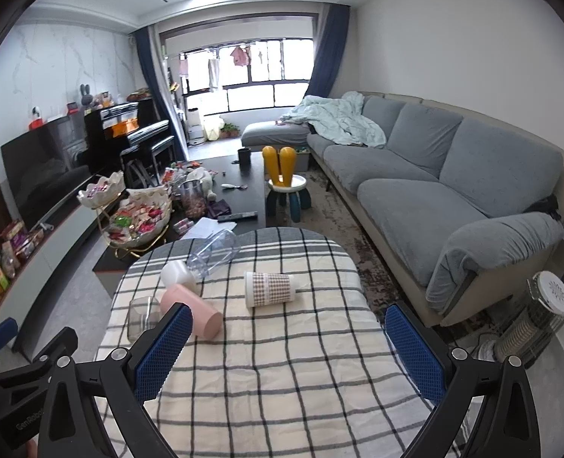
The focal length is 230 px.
Could you check if pixel x=170, y=114 is closer to the camera than 60 inches? (Y/N) N
Along the viewing direction, how far away is pixel x=385, y=401? 9.6 inches
For this image, determine the depth of pixel x=271, y=426. 9.6 inches
Which is farther out, pixel x=397, y=312 or pixel x=151, y=383? pixel x=397, y=312
